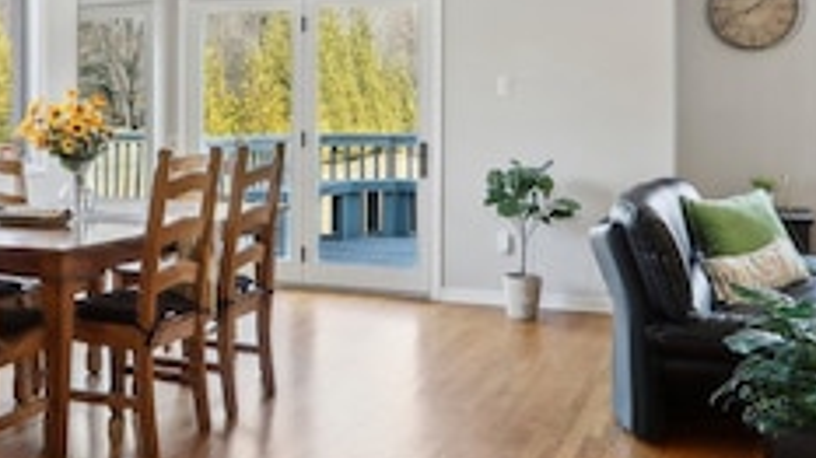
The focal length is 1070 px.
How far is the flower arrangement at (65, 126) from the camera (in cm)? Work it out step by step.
Endpoints: (19, 131), (112, 131)
Physical size ≈ 34.1 cm
Apparent size = 112 − 19 = 93 px
Depth = focal length × physical size / apparent size = 1070 × 34.1 / 93 = 392.3 cm
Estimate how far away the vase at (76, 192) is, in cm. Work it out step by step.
Endpoints: (69, 154), (81, 230)
Physical size ≈ 28.9 cm
Apparent size = √((81 − 69)² + (230 − 154)²) = 77 px
Depth = focal length × physical size / apparent size = 1070 × 28.9 / 77 = 401.6 cm
